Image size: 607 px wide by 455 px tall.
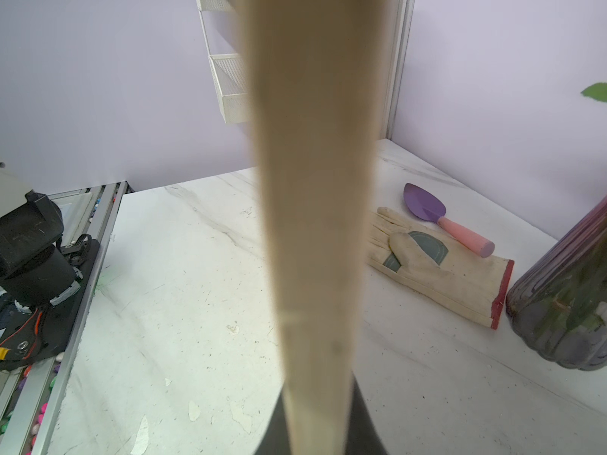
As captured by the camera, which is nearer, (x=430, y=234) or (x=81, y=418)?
(x=81, y=418)

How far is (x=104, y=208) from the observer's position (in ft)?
1.801

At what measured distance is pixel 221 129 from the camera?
637 millimetres

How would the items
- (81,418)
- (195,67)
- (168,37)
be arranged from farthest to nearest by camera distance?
(195,67) → (168,37) → (81,418)

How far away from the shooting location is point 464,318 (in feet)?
1.050

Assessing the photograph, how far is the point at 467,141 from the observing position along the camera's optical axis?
1.802 feet

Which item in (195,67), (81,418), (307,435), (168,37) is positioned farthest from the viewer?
(195,67)

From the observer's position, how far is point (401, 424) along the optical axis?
0.244m

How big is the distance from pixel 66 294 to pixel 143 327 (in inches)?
5.01

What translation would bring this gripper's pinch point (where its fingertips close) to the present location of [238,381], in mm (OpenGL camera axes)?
(-76, -106, -187)

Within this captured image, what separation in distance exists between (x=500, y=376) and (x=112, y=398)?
1.354ft

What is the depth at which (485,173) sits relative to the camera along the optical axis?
1.732 ft

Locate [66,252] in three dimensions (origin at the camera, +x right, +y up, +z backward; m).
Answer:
(-0.376, -0.036, -0.428)

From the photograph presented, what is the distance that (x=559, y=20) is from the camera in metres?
0.364

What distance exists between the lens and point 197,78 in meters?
0.563

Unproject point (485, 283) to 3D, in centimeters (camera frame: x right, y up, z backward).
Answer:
(25.6, -7.3, -34.6)

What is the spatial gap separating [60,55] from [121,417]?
1.872 feet

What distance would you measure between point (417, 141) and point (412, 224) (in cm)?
34.2

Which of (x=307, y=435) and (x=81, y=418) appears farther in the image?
(x=81, y=418)

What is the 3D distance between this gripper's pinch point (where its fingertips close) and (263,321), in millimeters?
254

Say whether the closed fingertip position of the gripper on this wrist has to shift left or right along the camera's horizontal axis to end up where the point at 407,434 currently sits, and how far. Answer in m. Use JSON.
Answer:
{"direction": "right", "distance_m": 0.092}

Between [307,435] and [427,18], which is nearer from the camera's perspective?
[307,435]

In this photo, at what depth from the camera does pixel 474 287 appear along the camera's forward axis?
0.339m

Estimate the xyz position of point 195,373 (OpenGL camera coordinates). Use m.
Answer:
(-0.118, -0.150, -0.291)

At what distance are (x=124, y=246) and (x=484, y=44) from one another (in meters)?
0.754

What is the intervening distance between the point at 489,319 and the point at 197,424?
342 mm

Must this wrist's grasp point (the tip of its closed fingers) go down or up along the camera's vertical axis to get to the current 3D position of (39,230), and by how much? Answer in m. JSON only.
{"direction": "up", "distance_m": 0.045}
